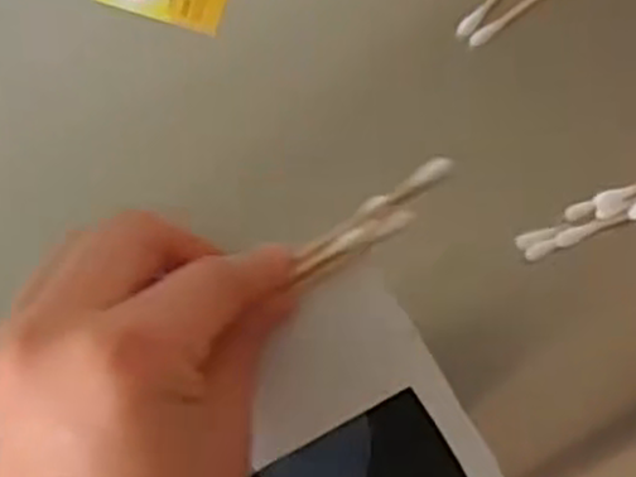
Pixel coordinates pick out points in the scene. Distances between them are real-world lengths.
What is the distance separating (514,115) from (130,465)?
1.668 feet

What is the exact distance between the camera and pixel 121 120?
0.57 meters

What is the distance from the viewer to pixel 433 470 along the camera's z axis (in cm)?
28.9

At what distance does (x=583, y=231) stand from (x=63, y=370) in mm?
161

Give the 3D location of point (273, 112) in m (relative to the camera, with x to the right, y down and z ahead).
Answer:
(-0.029, -0.083, 0.639)

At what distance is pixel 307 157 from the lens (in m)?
0.66

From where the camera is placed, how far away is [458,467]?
0.29 m

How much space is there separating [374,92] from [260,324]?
0.41 metres

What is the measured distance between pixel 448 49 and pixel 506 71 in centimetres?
4.3

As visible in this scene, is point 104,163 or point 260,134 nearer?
point 104,163

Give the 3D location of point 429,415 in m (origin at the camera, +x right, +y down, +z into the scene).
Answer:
(0.035, 0.056, 0.292)

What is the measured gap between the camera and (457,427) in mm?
291

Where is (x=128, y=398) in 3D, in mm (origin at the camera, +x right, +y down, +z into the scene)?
(-44, 37, 217)

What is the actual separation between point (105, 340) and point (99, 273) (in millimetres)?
35

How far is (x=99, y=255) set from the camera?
251mm

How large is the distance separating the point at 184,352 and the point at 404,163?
470 millimetres

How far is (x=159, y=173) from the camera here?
593 mm

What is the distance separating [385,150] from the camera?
675mm

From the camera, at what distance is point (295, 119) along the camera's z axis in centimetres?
64.9

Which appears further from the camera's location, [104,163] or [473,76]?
[473,76]
